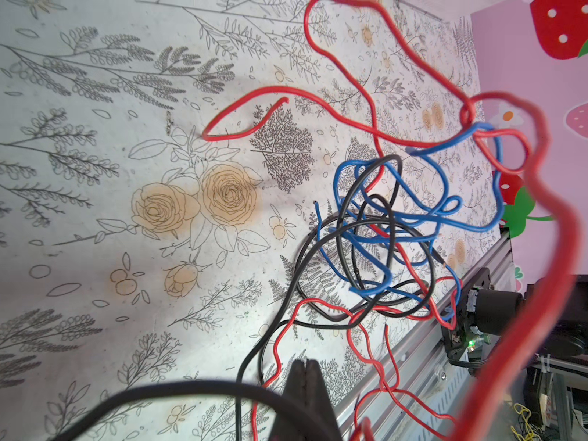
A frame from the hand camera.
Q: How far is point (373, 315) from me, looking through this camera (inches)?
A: I'd estimate 9.6 inches.
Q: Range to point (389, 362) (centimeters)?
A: Close to 25.4 centimeters.
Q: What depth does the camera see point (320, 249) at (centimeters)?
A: Around 20.9 centimeters.
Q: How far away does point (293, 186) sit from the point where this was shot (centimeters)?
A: That's 19.8 centimeters.
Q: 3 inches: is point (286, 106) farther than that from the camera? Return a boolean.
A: True
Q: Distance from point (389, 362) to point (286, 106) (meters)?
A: It comes to 0.258 meters.
